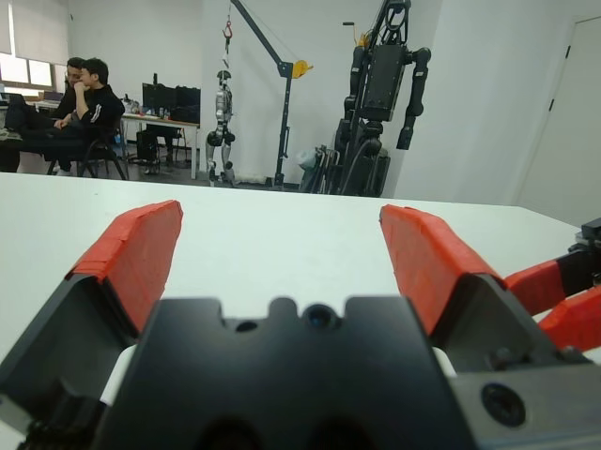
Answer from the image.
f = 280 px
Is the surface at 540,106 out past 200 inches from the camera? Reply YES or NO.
NO
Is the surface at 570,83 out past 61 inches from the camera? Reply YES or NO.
YES
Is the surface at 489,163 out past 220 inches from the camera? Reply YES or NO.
NO
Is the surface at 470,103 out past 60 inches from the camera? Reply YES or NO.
YES
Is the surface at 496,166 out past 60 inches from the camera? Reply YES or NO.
YES
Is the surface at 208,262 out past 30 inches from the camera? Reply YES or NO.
NO
